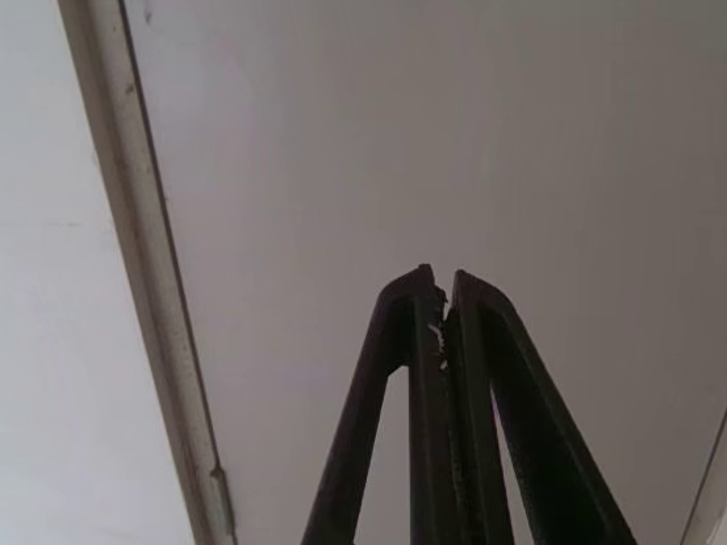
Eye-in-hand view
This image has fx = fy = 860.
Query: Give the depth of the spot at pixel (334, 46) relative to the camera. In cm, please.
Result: about 62.1 cm
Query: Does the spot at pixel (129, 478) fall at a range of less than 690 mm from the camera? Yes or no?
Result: no
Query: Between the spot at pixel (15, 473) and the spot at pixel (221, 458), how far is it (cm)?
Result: about 21.5 cm
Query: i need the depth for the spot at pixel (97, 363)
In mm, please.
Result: about 776 mm
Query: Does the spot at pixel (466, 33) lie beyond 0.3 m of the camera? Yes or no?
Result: yes
